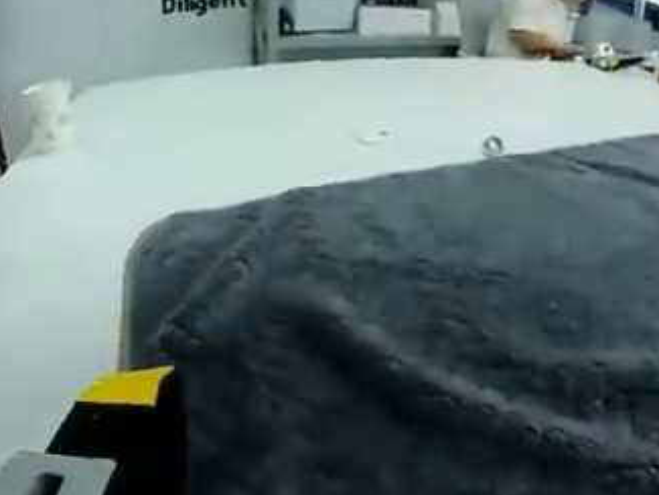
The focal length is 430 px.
Distance of the point at x=167, y=94 from the lens in inches? Reply in plain English.
Answer: Depth: 29.0in.
camera-to-point at x=615, y=15 minus camera-to-point at x=155, y=305 in inches? Reply in plain English.
Answer: That's about 112.4in.
What's the depth of the point at x=479, y=39 in this frame in inches? Reply in plain English.
Answer: 68.8in from the camera.
